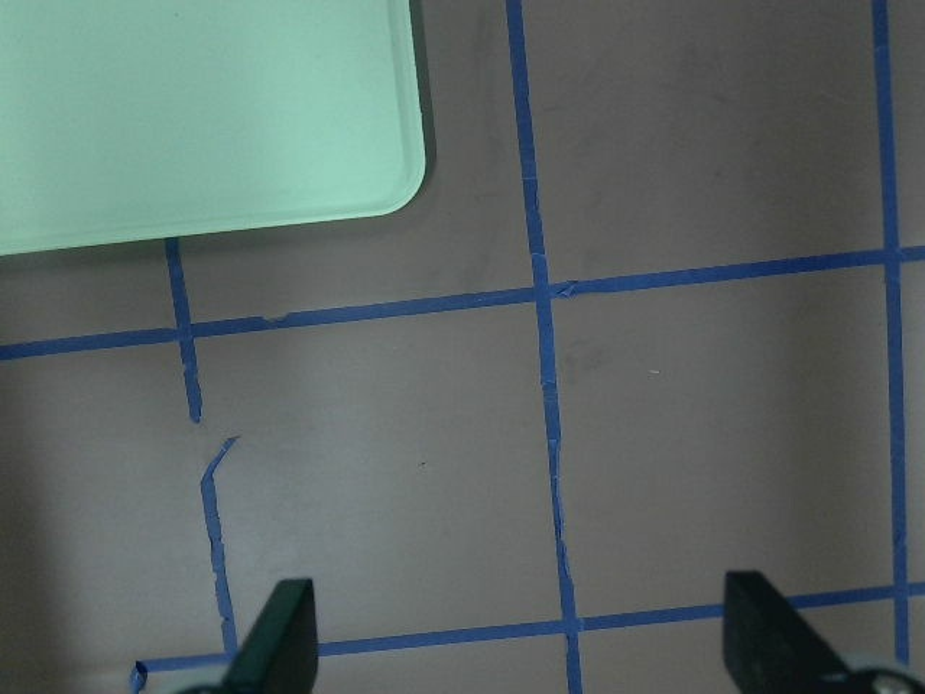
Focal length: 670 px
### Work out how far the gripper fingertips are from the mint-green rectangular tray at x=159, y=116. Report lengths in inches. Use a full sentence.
The distance from the fingertips to the mint-green rectangular tray at x=159, y=116 is 15.9 in.

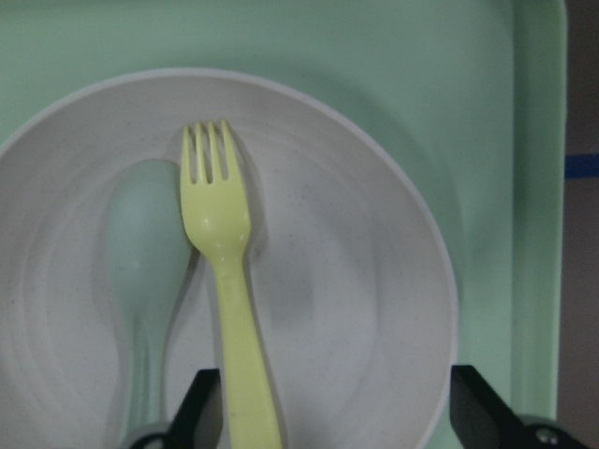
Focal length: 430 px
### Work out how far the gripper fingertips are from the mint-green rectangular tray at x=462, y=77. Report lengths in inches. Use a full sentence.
The distance from the fingertips to the mint-green rectangular tray at x=462, y=77 is 5.2 in.

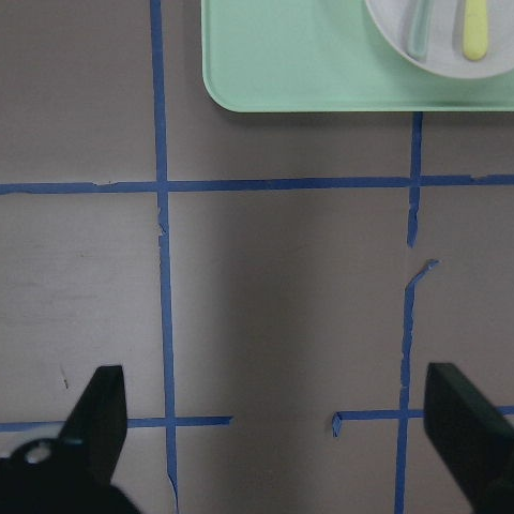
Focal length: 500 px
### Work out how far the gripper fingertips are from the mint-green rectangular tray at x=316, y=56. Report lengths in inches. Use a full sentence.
The distance from the fingertips to the mint-green rectangular tray at x=316, y=56 is 14.4 in.

